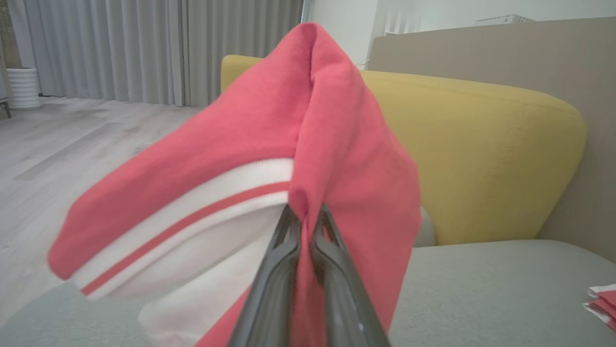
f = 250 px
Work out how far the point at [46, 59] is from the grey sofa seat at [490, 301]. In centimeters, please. 422.6 centimeters
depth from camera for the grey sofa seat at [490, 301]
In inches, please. 13.6 inches
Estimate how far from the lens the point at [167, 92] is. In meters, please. 3.152 meters
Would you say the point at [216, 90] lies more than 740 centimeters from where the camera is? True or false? false
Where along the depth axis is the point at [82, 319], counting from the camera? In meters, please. 0.257 meters
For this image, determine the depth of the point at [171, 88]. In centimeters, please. 313.8 centimeters
